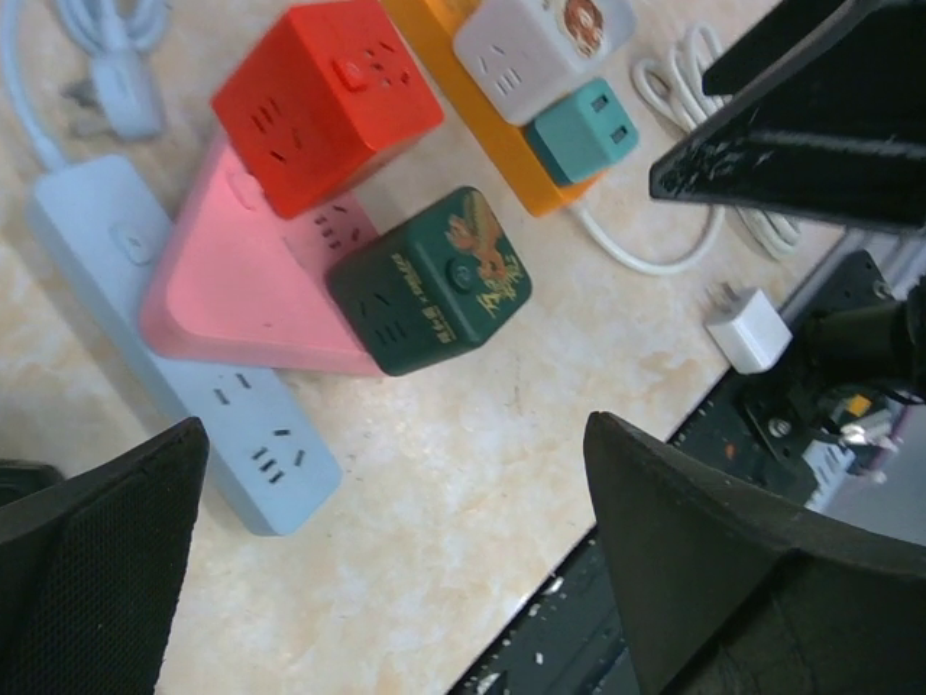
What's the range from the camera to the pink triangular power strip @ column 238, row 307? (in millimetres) 240 mm
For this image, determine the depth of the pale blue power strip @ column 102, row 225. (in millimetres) 247 mm
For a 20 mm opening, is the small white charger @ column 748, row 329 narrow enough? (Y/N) N
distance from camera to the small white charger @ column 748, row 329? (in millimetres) 407 mm
